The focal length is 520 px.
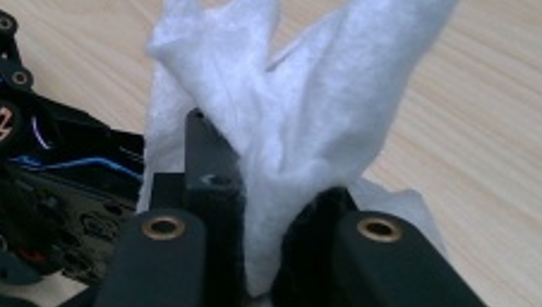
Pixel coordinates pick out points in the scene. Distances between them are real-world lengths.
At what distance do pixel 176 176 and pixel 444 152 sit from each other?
158mm

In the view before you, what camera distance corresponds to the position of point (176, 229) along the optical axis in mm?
69

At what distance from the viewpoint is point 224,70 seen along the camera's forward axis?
8.9 cm

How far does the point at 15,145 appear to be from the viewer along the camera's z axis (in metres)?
0.132

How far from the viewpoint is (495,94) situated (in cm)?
24.5

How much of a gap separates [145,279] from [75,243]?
0.094 meters

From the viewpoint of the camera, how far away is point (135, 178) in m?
0.117

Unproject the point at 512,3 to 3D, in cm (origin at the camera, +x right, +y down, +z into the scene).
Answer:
(12.7, -8.1, 29.3)

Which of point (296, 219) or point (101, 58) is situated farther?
point (101, 58)

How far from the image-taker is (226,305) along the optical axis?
8.0 cm

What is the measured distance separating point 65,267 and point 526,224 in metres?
0.159

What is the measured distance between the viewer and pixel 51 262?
15.8 cm

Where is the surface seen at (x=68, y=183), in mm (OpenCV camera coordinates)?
(-47, 7, 117)

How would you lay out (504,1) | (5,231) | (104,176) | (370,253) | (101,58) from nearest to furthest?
(370,253) < (104,176) < (5,231) < (101,58) < (504,1)

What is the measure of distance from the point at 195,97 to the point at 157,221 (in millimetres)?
28

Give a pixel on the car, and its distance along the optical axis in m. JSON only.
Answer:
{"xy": [44, 178], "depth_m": 0.125}

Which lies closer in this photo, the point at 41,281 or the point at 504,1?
the point at 41,281

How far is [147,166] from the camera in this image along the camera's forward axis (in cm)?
10.1
